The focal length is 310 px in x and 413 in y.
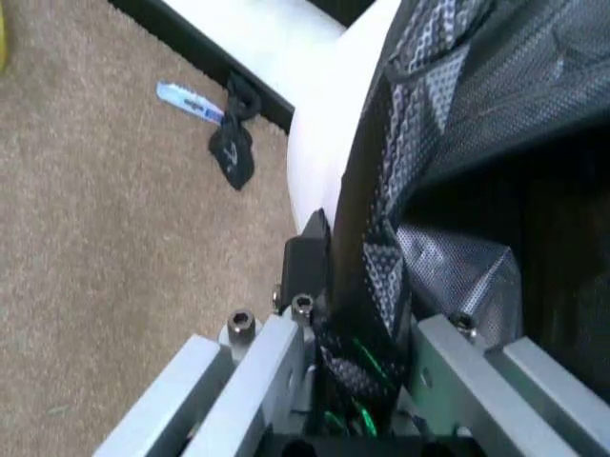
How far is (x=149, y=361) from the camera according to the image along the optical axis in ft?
1.277

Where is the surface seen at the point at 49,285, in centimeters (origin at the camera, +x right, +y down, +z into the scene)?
(-28.4, 4.6, 34.0)

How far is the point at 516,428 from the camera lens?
5.8 cm

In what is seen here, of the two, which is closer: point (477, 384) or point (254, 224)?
point (477, 384)

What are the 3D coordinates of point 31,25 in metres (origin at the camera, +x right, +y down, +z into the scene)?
(-0.328, -0.186, 0.370)

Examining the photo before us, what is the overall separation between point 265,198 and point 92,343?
0.297 metres

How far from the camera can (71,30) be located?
0.395 meters

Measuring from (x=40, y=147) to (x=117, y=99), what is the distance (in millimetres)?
102

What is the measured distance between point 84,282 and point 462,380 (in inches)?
16.42

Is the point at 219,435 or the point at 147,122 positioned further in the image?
the point at 147,122

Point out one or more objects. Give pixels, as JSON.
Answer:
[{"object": "trash bin", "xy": [329, 143]}]

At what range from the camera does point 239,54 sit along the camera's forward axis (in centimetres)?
47.8

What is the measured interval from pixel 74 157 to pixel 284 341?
0.416m

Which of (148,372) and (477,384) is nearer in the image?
(477,384)

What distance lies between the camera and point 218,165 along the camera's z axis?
49.9 cm

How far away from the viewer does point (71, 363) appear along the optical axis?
0.341 m

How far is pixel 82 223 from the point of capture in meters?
0.370

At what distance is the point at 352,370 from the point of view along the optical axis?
87 millimetres
